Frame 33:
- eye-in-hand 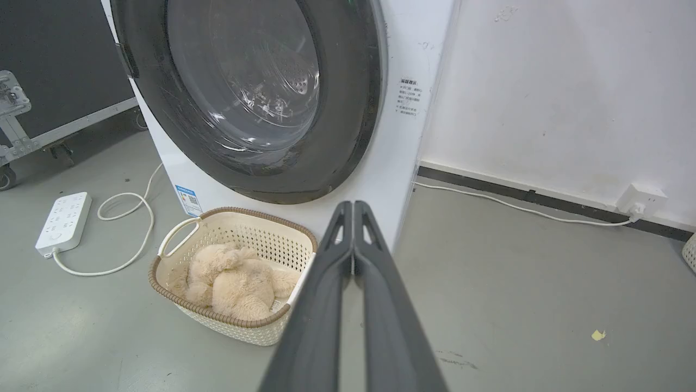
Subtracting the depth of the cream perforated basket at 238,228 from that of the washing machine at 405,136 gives -0.27 m.
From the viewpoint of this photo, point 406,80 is 0.35 m away.
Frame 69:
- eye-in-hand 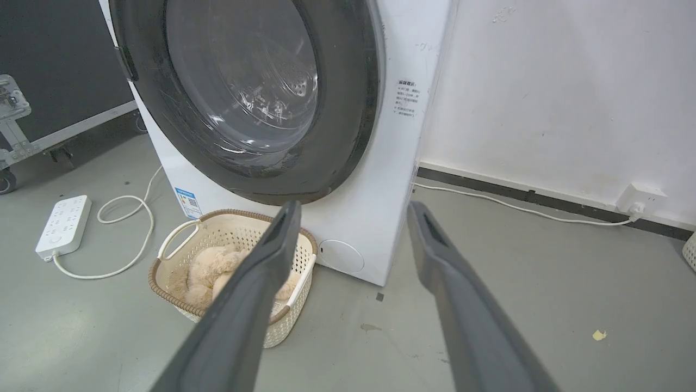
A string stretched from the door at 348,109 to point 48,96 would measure 1.17 m.
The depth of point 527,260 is 0.75 m.
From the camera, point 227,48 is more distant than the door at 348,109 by 0.11 m.
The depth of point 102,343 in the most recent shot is 0.53 m.
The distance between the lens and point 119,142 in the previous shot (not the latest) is 1.19 m.
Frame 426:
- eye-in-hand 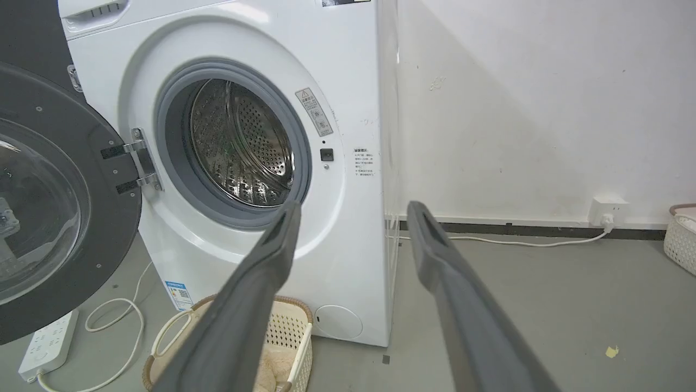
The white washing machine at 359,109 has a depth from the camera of 0.40 m.
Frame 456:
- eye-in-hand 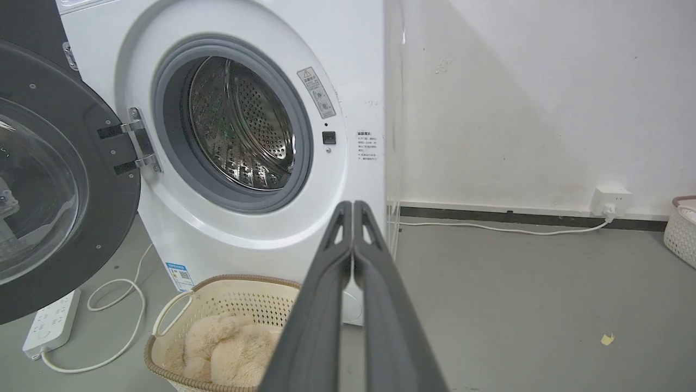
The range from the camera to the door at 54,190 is 0.44 m.
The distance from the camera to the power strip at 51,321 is 0.71 m.
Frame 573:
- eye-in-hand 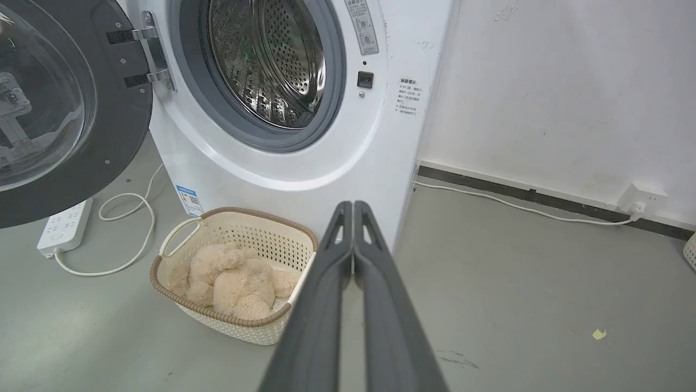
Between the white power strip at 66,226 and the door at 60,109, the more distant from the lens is the white power strip.
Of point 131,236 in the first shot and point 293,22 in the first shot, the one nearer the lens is point 293,22 in the first shot.
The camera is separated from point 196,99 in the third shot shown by 0.56 m.
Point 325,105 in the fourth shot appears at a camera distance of 0.43 m.
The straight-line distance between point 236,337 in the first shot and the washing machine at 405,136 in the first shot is 0.49 m.
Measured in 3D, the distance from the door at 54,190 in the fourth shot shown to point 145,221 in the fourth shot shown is 0.23 m.
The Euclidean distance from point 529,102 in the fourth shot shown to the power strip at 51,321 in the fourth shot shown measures 1.54 m.
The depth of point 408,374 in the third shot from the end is 0.58 m.
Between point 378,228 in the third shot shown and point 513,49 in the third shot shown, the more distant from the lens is point 513,49 in the third shot shown.
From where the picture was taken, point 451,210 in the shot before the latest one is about 1.03 m away.
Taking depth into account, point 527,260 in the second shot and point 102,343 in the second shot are 1.06 m apart.
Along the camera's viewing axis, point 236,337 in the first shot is 0.52 m out.
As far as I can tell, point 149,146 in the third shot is 0.56 m from the camera.
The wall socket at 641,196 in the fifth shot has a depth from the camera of 0.77 m.
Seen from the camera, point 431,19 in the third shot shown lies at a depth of 0.78 m.
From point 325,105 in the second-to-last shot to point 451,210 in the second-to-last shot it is 0.77 m.
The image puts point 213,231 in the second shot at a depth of 0.64 m.
